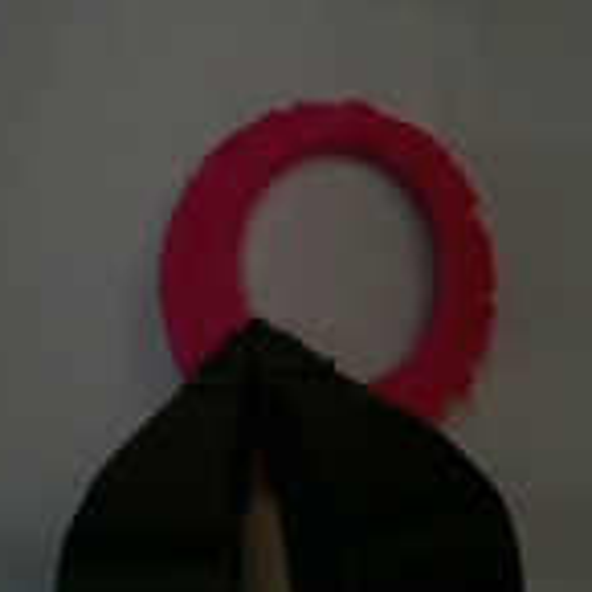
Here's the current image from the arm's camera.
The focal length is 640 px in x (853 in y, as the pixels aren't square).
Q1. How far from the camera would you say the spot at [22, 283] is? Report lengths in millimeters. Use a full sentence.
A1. Looking through the camera, the spot at [22, 283] is about 142 millimeters away.

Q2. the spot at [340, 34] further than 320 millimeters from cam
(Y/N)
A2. N

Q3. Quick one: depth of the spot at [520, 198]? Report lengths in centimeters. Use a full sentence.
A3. The camera sees the spot at [520, 198] at a depth of 15.5 centimeters.

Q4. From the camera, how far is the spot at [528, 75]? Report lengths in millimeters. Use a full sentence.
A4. The spot at [528, 75] is at a depth of 165 millimeters.

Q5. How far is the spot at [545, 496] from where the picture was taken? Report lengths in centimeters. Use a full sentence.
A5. The camera is separated from the spot at [545, 496] by 13.5 centimeters.

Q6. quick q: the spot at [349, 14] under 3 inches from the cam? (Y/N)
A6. N

